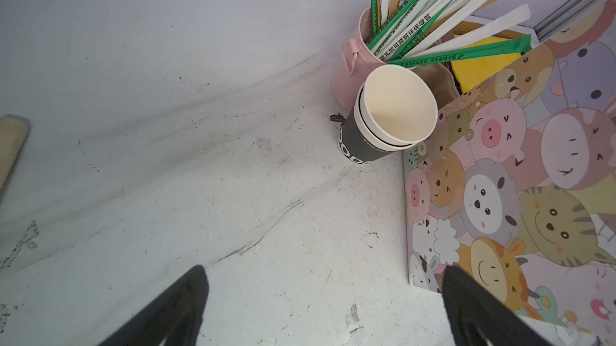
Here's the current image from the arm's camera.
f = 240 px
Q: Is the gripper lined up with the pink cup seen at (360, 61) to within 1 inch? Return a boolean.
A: False
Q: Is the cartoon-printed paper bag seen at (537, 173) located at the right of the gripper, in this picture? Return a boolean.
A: True
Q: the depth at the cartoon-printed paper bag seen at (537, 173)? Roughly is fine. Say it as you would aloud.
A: Seven inches.
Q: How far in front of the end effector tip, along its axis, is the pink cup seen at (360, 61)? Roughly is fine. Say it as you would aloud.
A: Ten inches.
